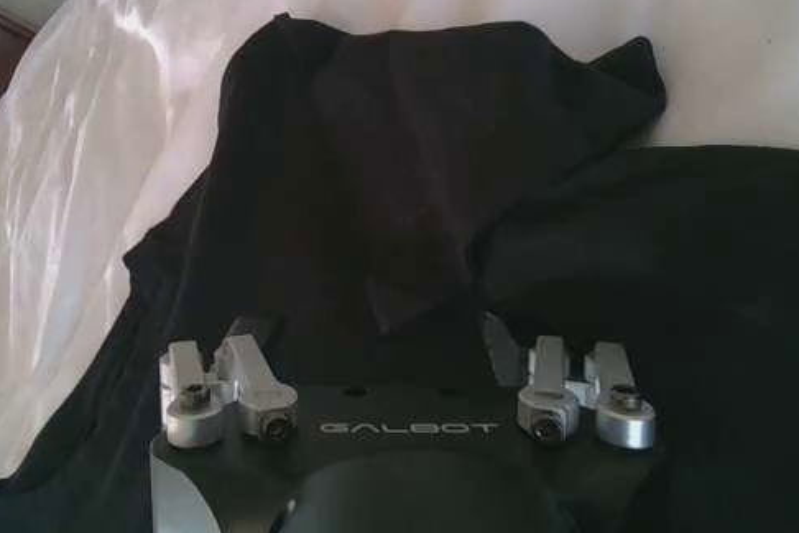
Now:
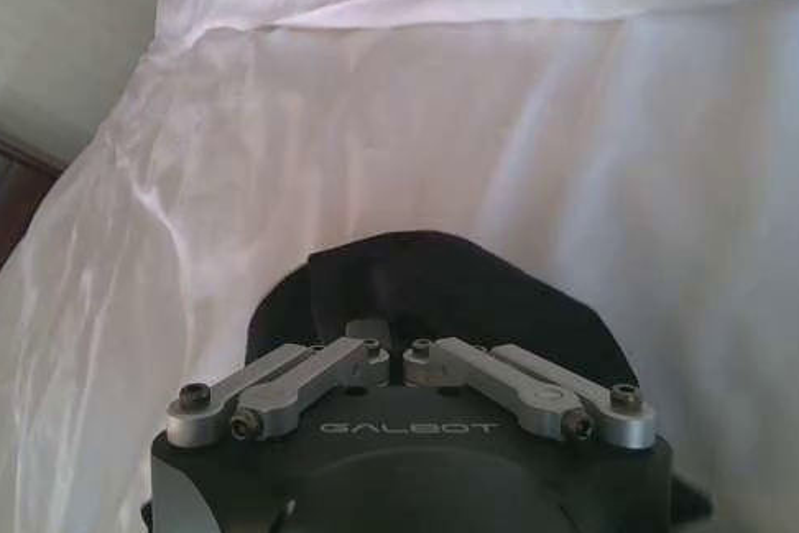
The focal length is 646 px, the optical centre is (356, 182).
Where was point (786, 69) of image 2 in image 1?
out of view
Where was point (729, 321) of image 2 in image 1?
out of view
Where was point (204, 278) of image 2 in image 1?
[182, 72]
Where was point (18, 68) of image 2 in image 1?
out of view
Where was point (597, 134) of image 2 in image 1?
out of view
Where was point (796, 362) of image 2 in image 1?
[706, 0]
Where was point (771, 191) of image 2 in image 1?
out of view
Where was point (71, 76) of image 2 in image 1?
out of view
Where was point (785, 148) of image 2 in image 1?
out of view
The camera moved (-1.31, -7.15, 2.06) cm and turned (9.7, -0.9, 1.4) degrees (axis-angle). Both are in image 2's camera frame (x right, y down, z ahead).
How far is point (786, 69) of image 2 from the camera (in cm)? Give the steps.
In image 1: out of view, so can't triangulate
Depth by eye ≈ 20.5 cm
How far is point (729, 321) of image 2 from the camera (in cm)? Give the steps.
In image 1: out of view, so can't triangulate
Depth by eye ≈ 18.6 cm
